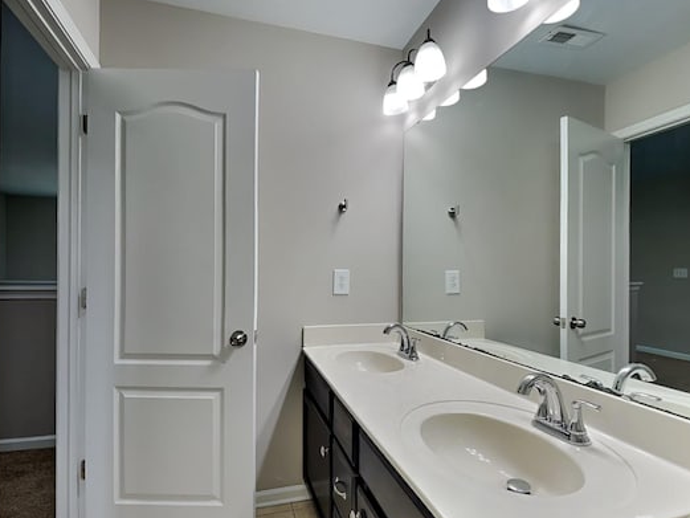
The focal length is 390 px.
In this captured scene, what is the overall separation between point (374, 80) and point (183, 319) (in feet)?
5.25

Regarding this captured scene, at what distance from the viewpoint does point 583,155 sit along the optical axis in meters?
1.20

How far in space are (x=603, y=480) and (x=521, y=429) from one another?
26cm

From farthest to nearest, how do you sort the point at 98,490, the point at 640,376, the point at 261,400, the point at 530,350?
the point at 261,400 → the point at 98,490 → the point at 530,350 → the point at 640,376

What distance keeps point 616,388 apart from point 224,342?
54.3 inches

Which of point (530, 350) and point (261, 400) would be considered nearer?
point (530, 350)

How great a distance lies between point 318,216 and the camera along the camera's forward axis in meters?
2.10

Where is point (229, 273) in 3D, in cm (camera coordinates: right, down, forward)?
(-49, 6, 167)

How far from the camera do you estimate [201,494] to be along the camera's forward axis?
5.38ft

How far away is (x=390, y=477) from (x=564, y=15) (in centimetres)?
143

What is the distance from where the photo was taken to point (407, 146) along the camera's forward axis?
2.20 m

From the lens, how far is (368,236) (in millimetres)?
2176

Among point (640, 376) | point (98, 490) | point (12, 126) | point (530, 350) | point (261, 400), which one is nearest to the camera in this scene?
point (640, 376)

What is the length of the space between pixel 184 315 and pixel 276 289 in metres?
0.50

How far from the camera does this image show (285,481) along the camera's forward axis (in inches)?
79.7

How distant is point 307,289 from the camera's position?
2.07m

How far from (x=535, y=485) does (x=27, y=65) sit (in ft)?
10.5

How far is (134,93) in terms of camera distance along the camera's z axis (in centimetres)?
168

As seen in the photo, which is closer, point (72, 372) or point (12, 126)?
point (72, 372)

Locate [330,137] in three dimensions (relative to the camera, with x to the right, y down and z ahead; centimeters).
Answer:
(-8, -64, 213)

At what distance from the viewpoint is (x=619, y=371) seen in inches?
39.6

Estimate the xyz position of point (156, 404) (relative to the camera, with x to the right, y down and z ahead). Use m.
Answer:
(-0.79, 0.61, 1.64)

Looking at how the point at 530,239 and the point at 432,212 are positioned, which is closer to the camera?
the point at 530,239
